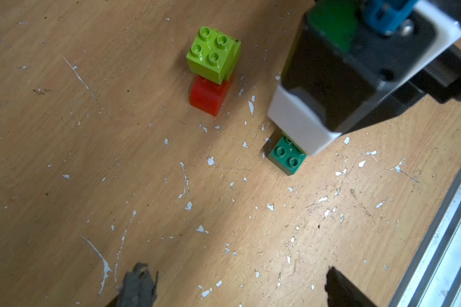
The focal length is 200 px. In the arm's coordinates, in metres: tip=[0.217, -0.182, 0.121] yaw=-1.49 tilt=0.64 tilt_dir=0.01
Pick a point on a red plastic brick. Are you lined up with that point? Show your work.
Red plastic brick: pixel (208, 94)
Spot straight below the gripper: (230, 238)
Error right in the image ≈ -0.024 m
Error up in the image ≈ 0.137 m
Image right, in the arm's axes = (cos(yaw), sin(yaw)) = (cos(-1.49), sin(-1.49)) = (0.081, -0.997)
Image up, in the arm's axes = (-sin(yaw), cos(yaw)) = (0.997, 0.081)
Move = error right · image right + error up · image up = -0.024 · (0.081, -0.997) + 0.137 · (0.997, 0.081) = (0.135, 0.035) m
Target = tip + move = (0.217, -0.182) + (0.135, 0.035) = (0.352, -0.147) m
Length of the move = √(0.135² + 0.035²) = 0.139 m
Lined up (within 0.02 m)? 0.139 ≥ 0.02, so no
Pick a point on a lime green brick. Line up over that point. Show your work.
Lime green brick: pixel (214, 52)
Spot straight below the gripper: (230, 238)
Error right in the image ≈ -0.015 m
Error up in the image ≈ 0.150 m
Image right, in the arm's axes = (cos(yaw), sin(yaw)) = (cos(-1.49), sin(-1.49)) = (0.081, -0.997)
Image up, in the arm's axes = (-sin(yaw), cos(yaw)) = (0.997, 0.081)
Move = error right · image right + error up · image up = -0.015 · (0.081, -0.997) + 0.150 · (0.997, 0.081) = (0.148, 0.027) m
Target = tip + move = (0.217, -0.182) + (0.148, 0.027) = (0.365, -0.155) m
Length of the move = √(0.148² + 0.027²) = 0.150 m
Lined up before the move (within 0.02 m)? 0.150 ≥ 0.02, so no
